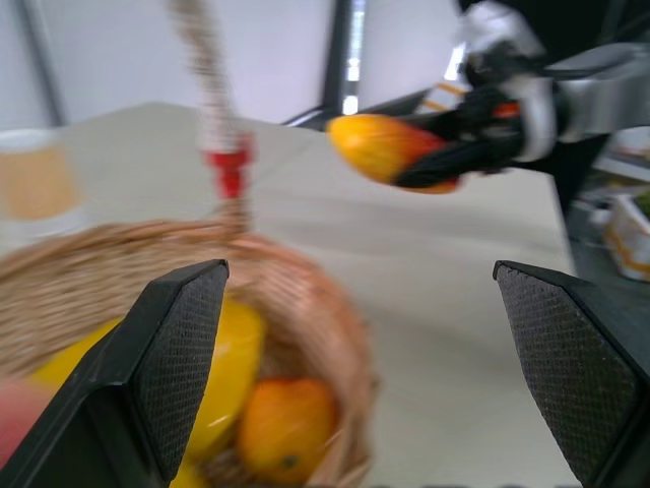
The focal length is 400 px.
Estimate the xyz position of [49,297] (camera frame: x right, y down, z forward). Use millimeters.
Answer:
(-152, 29, 218)

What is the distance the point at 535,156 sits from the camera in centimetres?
27.6

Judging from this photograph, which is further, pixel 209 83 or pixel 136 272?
pixel 136 272

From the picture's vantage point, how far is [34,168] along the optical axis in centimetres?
35.4

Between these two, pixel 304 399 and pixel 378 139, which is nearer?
pixel 304 399

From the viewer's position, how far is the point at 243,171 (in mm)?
211

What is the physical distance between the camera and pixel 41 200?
1.202ft

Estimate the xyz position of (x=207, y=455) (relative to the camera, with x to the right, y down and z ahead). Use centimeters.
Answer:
(-5.9, 10.5, 19.8)

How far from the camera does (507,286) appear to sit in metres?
0.098

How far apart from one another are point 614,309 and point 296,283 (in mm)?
171

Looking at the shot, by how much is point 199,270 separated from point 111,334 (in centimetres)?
2.5

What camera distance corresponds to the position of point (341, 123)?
0.889 feet

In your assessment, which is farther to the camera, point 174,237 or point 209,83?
point 174,237

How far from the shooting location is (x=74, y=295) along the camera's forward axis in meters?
0.228

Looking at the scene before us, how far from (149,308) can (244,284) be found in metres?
0.182

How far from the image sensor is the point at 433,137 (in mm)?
275

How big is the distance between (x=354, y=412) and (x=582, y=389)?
91 millimetres

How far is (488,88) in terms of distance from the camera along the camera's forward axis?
0.905 feet

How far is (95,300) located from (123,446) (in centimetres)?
20.8

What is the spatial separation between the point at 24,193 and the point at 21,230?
1.47 inches

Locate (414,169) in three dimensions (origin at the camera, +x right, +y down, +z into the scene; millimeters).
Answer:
(59, -50, 262)
